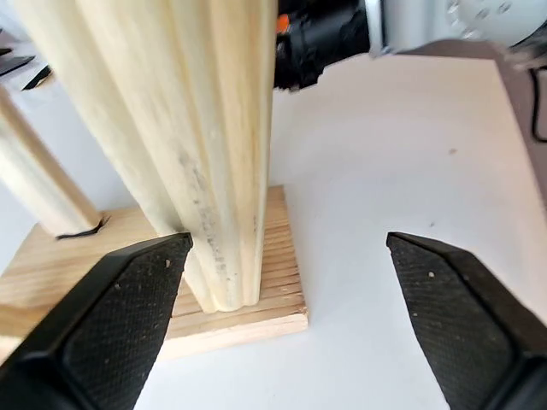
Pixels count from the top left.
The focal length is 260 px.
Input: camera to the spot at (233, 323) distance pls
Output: 175 mm.
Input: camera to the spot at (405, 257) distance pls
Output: 88 mm.
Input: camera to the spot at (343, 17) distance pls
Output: 168 mm.
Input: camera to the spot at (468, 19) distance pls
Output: 151 mm.
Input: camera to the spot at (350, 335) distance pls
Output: 187 mm.
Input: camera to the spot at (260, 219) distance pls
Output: 114 mm.
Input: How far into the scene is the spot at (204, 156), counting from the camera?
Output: 82 mm.
